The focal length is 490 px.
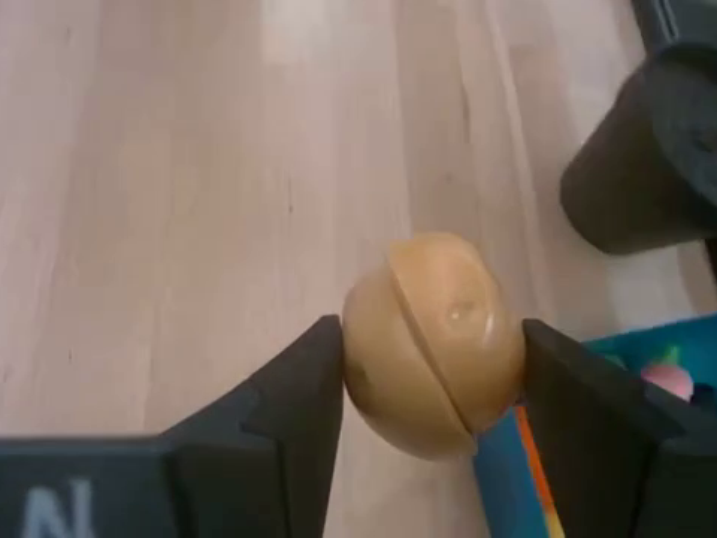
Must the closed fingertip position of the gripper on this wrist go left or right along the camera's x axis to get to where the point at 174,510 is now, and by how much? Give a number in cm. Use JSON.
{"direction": "left", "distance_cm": 3.1}

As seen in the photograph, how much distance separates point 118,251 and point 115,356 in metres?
0.05

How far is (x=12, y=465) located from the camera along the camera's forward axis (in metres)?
0.04

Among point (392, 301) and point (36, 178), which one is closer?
point (392, 301)

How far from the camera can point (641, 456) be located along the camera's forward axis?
0.06 meters

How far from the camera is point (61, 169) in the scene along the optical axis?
0.854 ft

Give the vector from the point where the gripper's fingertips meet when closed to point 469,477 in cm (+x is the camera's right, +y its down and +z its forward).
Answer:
(4.4, 9.7, 15.6)

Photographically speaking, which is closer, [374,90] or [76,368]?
[76,368]

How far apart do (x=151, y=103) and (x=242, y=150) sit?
57mm

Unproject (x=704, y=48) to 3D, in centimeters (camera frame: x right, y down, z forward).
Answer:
(20.9, -13.4, 27.7)

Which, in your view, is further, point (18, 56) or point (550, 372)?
point (18, 56)

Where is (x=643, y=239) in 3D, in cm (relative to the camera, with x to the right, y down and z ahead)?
(18.1, -1.9, 29.6)

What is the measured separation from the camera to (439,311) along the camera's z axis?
0.09m

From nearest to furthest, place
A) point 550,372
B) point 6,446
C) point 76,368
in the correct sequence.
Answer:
1. point 6,446
2. point 550,372
3. point 76,368

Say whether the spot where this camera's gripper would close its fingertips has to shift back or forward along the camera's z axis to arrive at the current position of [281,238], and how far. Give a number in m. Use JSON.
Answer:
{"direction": "forward", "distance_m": 0.169}

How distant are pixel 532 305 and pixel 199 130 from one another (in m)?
0.23

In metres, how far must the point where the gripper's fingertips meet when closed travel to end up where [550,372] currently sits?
0.03

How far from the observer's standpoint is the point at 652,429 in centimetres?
5.8

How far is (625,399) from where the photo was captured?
6.5 centimetres

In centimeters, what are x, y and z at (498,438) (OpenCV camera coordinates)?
(6.8, 8.2, 23.1)

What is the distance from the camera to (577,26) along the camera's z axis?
0.40 metres

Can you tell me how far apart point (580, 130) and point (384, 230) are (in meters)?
0.19

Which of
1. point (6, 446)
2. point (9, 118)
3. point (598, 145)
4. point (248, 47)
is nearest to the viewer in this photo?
point (6, 446)

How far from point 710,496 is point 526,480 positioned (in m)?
0.18

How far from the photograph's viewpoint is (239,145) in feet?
0.95

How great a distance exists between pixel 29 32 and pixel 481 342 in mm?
318

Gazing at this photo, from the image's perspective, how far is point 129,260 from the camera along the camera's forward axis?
0.25m
